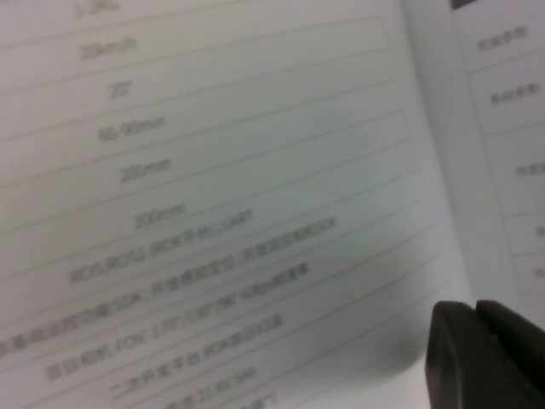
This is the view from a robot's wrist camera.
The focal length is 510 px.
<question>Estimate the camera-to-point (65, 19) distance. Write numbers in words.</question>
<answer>eleven centimetres</answer>
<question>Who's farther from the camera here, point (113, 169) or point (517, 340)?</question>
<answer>point (113, 169)</answer>
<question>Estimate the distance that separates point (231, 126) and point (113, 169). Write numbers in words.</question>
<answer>three centimetres</answer>
